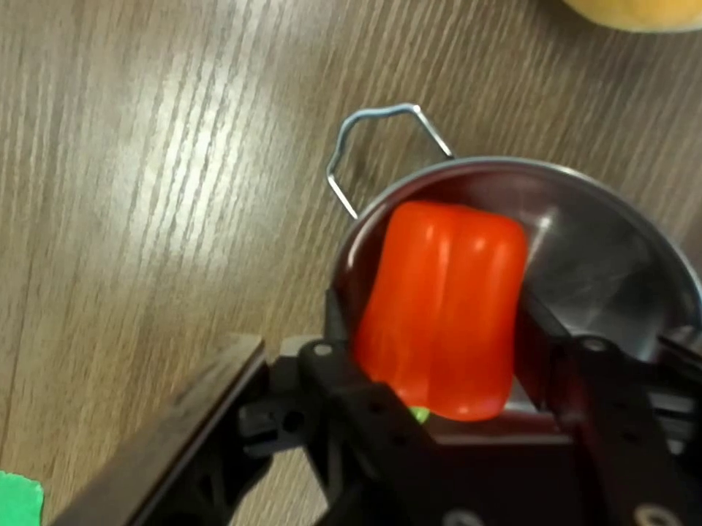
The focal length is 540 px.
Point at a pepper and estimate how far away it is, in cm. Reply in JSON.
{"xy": [442, 307], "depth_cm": 14.3}
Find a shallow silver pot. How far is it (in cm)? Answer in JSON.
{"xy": [599, 256], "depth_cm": 16.8}
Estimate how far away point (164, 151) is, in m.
0.186
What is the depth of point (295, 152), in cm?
18.3
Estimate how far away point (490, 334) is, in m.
0.142
